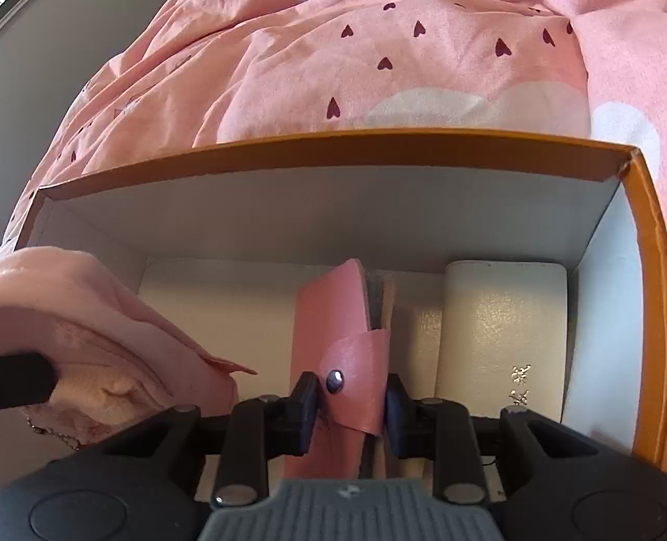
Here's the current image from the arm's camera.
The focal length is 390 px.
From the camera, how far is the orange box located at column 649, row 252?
7.5 centimeters
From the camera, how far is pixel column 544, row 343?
14.3 centimeters
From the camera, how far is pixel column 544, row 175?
10.2 centimeters
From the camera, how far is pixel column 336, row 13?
32.8 centimeters
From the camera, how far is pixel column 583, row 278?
13.6 centimeters
